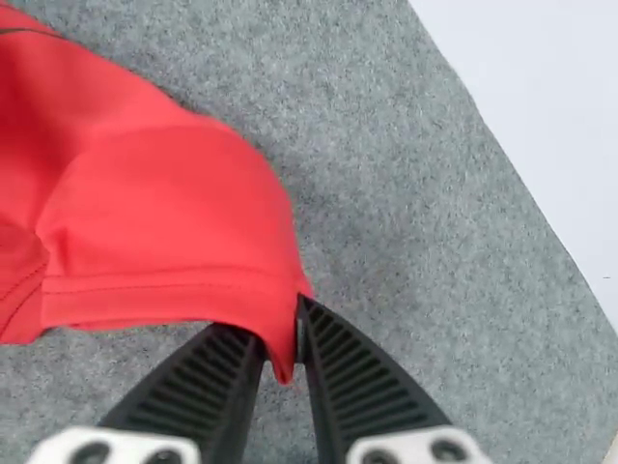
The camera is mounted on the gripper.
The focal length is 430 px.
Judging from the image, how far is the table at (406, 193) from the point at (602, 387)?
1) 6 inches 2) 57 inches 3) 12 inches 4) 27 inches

3) 12 inches

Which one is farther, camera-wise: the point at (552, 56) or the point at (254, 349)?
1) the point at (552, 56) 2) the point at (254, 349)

1) the point at (552, 56)

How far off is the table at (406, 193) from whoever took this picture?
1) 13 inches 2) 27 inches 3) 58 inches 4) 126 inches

1) 13 inches

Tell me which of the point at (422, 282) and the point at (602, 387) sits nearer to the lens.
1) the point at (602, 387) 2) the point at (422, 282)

2) the point at (422, 282)

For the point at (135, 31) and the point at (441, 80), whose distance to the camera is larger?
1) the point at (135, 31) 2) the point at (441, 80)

2) the point at (441, 80)

